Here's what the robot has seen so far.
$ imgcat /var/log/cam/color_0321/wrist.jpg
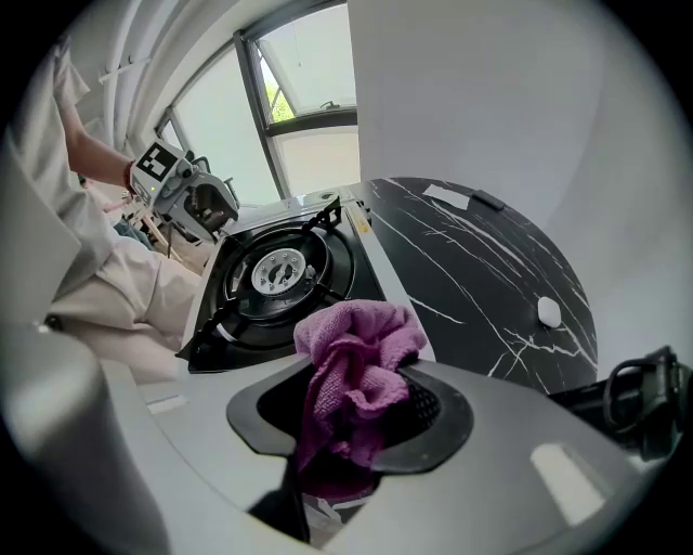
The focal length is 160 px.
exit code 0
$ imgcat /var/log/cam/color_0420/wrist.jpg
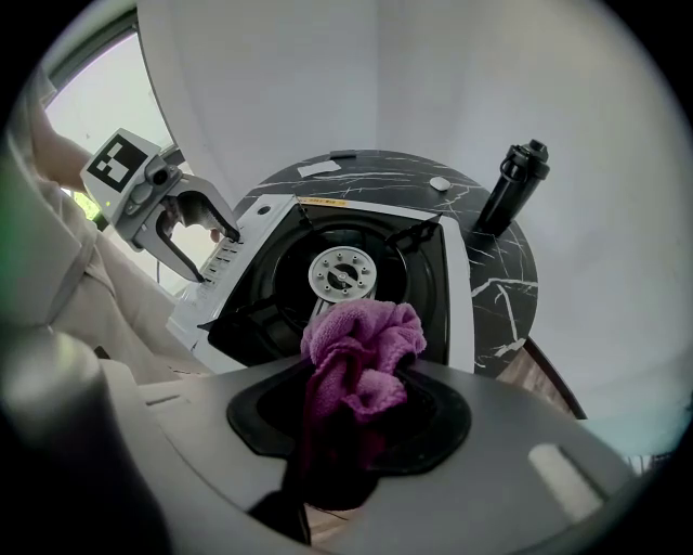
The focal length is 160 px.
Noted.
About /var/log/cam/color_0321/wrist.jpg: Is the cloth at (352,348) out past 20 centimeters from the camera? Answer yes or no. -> No.
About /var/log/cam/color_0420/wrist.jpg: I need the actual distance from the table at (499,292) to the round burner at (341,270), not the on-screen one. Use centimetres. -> About 28.0 centimeters.
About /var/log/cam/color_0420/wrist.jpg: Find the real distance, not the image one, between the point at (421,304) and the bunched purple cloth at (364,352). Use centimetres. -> roughly 7.8 centimeters
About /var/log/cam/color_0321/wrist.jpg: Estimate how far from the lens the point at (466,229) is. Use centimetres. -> About 31.7 centimeters.
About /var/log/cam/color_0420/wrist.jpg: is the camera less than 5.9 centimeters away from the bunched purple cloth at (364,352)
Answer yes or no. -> No.
